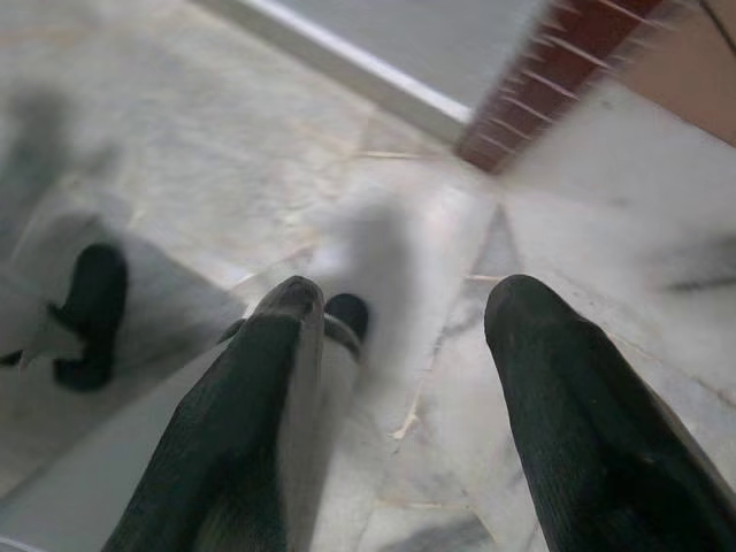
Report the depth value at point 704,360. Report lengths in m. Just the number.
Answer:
0.638
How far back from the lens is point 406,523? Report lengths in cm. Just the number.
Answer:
62.4
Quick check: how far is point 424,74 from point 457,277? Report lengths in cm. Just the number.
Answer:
26.4
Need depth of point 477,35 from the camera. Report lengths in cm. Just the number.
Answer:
41.7
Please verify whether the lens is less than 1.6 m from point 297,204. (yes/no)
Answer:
yes
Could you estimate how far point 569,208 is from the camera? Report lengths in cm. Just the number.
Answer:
64.4
